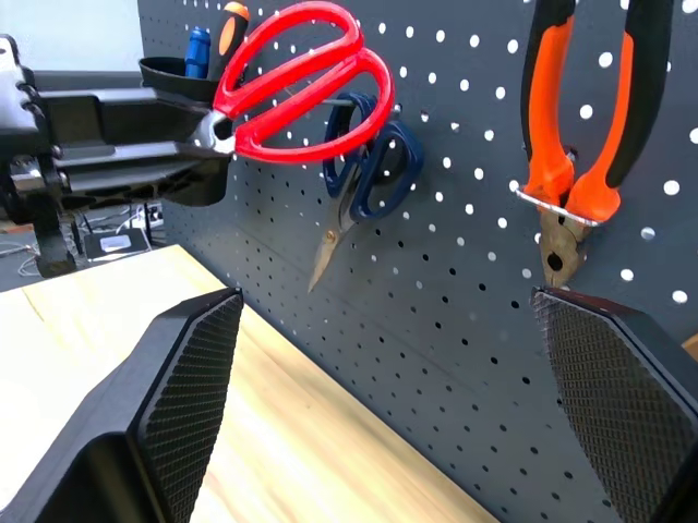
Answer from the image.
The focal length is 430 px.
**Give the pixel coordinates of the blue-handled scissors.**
[371, 163]

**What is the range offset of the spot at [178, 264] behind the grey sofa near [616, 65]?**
Not found

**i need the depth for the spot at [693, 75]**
16.5cm

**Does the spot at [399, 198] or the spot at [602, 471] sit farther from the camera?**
The spot at [399, 198]

